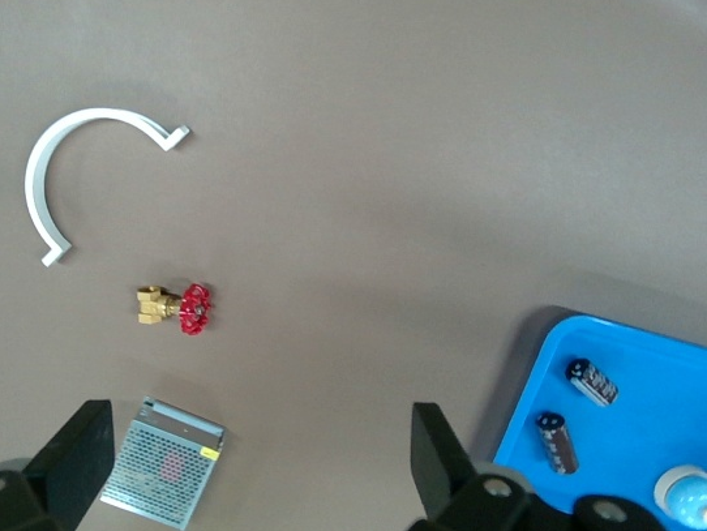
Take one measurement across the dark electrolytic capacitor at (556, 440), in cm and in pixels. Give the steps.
Physical size ≈ 6.9 cm
Edges: (547, 412), (568, 474)
Size in the image = √((568 - 547)² + (474 - 412)²) = 65 px
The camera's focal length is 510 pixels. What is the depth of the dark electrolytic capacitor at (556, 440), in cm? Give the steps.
Depth = focal length × physical size / size in the image = 510 × 6.9 / 65 = 54.1 cm
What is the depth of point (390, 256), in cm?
52.6
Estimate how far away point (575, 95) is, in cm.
49.0
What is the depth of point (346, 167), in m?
0.506
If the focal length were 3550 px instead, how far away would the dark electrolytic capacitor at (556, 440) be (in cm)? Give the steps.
Depth = focal length × physical size / size in the image = 3550 × 6.9 / 65 = 376.8 cm
